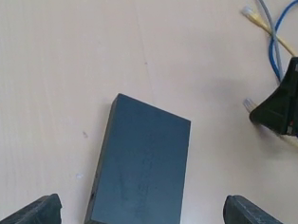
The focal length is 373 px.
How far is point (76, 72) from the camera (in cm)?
44.9
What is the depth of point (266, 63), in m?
0.609
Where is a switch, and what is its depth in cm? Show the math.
Position in the image: (140, 167)
Edge pixels: (99, 159), (184, 179)
Apparent span = √((184 − 99)² + (179 − 159)²) = 87 px
Real span ≈ 10.2 cm
Distance from the camera = focal length × real span ÷ apparent span = 373 × 10.2 ÷ 87 = 43.7 cm
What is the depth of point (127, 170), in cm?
40.6
